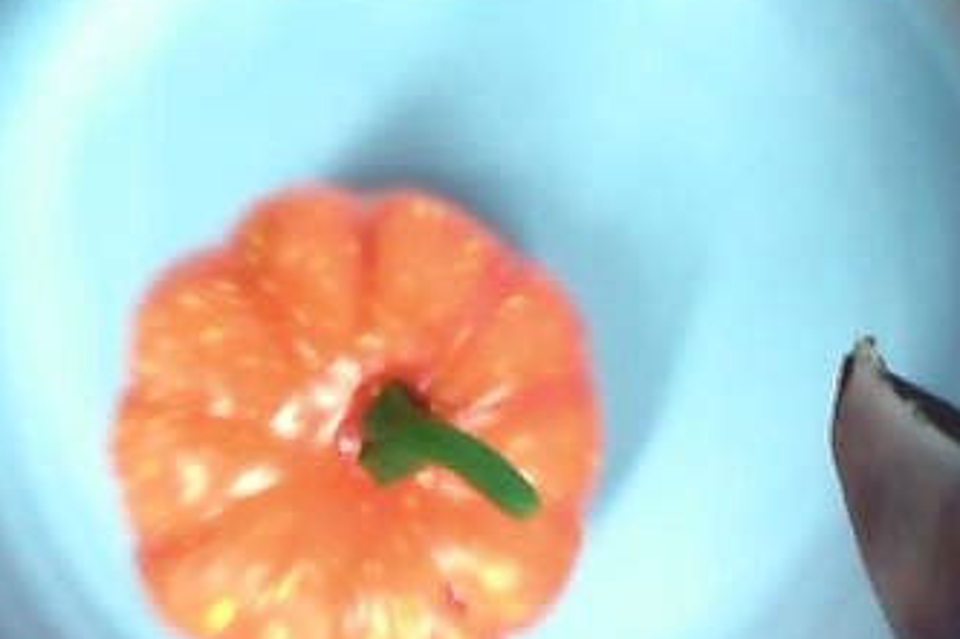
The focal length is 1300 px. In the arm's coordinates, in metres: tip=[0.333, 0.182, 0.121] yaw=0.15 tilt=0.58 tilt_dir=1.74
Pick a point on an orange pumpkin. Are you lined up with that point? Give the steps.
Orange pumpkin: at (357, 446)
Spot straight below the gripper: (382, 396)
Error right in the picture ≈ -0.004 m
Error up in the picture ≈ -0.007 m
Picture right, in the arm's axes = (cos(yaw), sin(yaw)) = (cos(0.15), sin(0.15)) = (0.989, 0.149)
Picture up, in the arm's axes = (-sin(yaw), cos(yaw)) = (-0.149, 0.989)
Move = error right × picture right + error up × picture up = -0.004 × (0.989, 0.149) + (-0.007) × (-0.149, 0.989) = (-0.003, -0.008) m
New position = tip + move = (0.333, 0.182) + (-0.003, -0.008) = (0.330, 0.174) m
Length of the move = √((-0.003)² + (-0.008)²) = 0.009 m
Lined up (within 0.02 m)? 0.009 < 0.02, so yes
